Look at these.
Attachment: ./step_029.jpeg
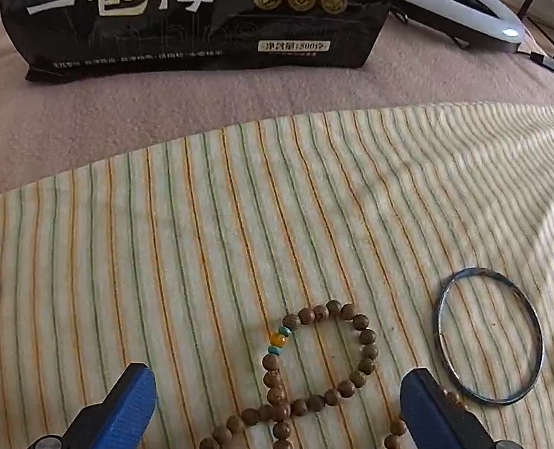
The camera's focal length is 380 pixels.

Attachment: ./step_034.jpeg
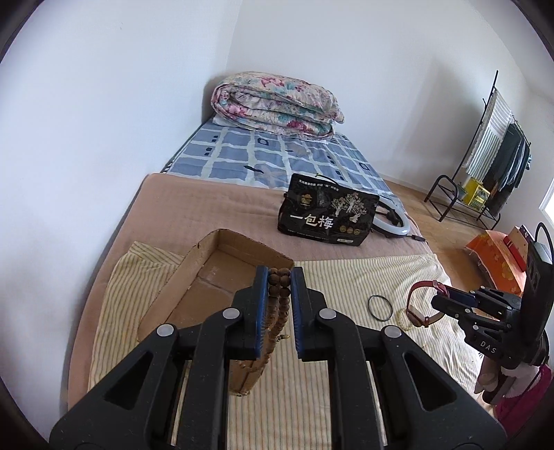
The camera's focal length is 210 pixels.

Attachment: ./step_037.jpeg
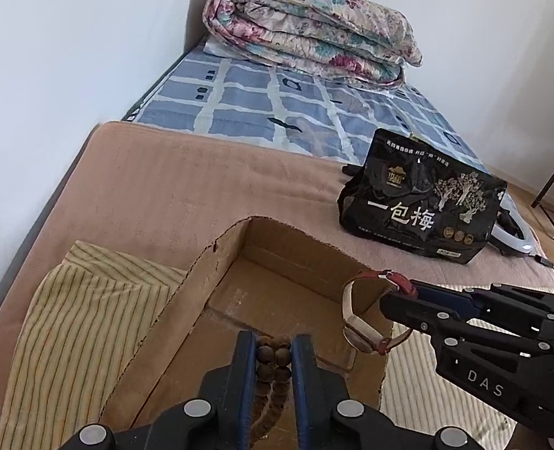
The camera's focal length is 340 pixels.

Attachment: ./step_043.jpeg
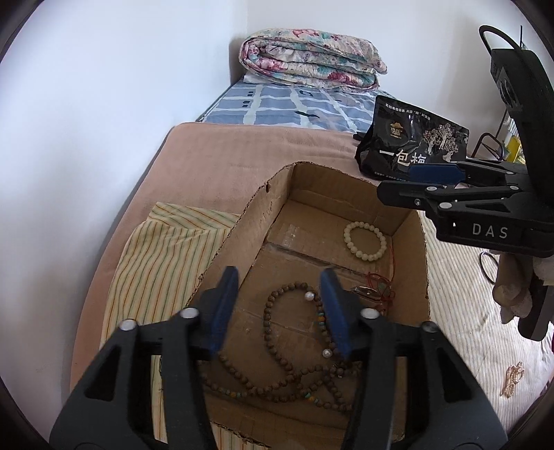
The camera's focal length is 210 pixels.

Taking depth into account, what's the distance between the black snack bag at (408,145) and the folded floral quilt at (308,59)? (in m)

0.795

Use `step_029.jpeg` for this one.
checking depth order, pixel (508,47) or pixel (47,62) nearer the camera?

pixel (47,62)

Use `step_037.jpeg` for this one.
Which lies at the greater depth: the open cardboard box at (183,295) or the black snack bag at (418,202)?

black snack bag

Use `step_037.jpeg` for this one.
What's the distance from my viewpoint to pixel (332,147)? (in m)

0.667

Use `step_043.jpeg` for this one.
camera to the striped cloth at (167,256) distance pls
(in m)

0.214

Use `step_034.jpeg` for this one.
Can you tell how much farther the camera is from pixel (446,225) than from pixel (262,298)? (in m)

1.499

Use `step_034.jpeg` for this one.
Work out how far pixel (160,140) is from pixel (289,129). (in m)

0.738

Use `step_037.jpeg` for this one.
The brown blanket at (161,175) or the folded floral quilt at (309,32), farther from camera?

folded floral quilt

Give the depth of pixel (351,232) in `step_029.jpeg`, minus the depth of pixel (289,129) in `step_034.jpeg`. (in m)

-0.954

